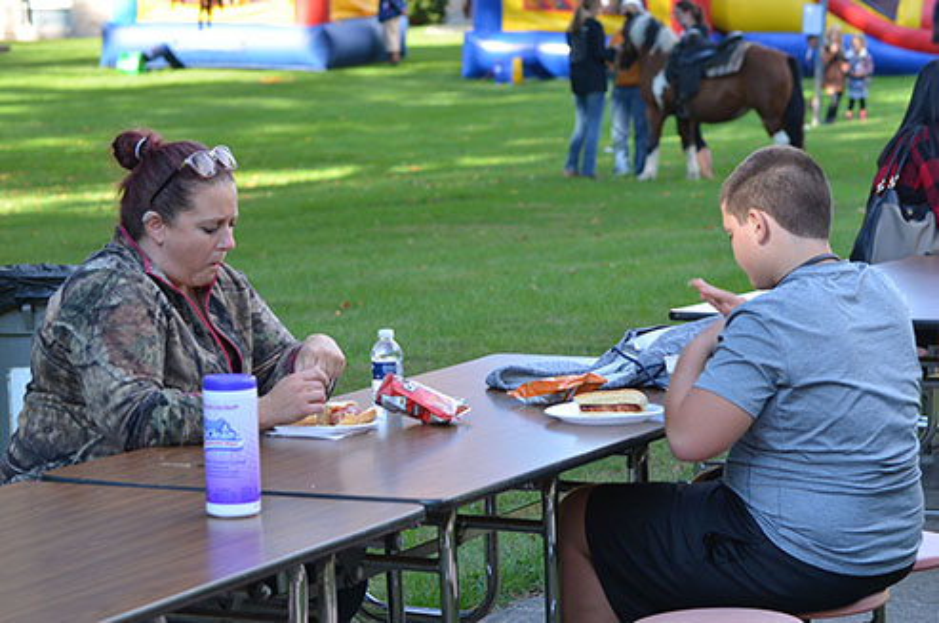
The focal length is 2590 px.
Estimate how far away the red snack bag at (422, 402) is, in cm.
661.8
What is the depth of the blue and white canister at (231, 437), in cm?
496.4
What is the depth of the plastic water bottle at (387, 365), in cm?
735.4
